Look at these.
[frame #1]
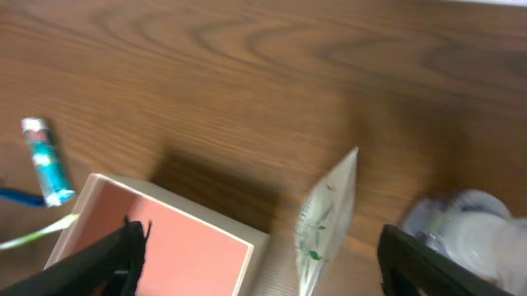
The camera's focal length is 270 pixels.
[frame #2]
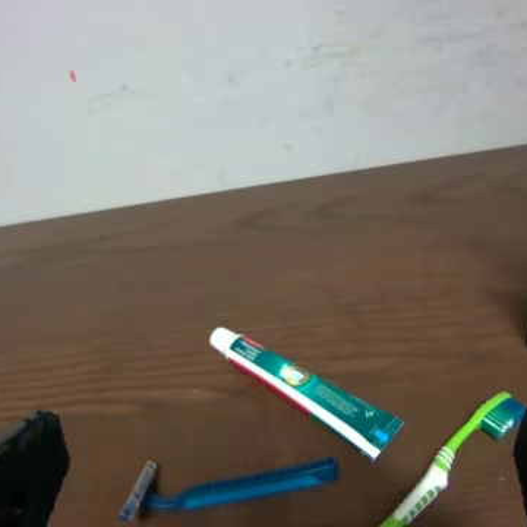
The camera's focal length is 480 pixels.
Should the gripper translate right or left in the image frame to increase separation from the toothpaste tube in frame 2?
Left.
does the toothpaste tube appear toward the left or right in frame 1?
Left.
